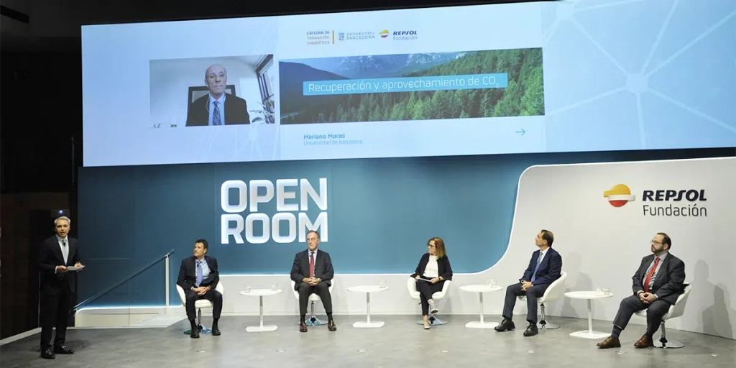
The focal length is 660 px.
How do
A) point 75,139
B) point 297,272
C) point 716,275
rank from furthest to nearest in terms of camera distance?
1. point 75,139
2. point 297,272
3. point 716,275

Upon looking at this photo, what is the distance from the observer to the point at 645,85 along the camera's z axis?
7.32 metres

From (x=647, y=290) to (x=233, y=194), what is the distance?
5025mm

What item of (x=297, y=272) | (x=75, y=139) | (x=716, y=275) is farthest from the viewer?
(x=75, y=139)

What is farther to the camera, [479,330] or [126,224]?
[126,224]

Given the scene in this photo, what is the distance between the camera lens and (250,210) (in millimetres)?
8555

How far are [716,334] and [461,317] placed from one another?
8.84 ft

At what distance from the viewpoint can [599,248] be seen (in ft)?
24.1

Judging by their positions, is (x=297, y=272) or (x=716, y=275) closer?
(x=716, y=275)

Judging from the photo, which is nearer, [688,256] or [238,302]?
[688,256]

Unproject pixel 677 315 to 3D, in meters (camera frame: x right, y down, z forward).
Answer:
(2.73, 1.17, 5.85)

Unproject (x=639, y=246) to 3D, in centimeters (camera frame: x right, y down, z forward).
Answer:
(288, 67, 704)

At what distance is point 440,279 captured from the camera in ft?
23.8

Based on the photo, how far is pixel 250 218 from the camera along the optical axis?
8523 mm

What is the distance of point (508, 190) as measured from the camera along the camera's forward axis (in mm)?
8219

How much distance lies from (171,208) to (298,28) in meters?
2.88

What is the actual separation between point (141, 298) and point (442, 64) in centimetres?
465

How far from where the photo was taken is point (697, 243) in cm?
653

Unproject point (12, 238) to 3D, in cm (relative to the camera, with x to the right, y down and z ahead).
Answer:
(-481, 74, 895)

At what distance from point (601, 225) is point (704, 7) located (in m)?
2.62

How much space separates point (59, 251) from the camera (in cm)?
620

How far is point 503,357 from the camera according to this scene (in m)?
5.59

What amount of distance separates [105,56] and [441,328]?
16.7ft
